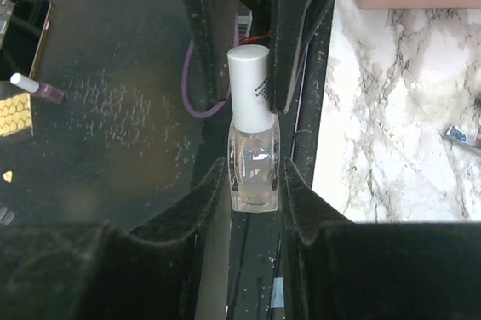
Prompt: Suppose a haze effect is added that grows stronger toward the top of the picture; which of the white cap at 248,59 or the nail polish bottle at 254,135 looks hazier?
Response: The white cap

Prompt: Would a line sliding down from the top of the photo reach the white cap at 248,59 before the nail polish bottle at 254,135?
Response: Yes

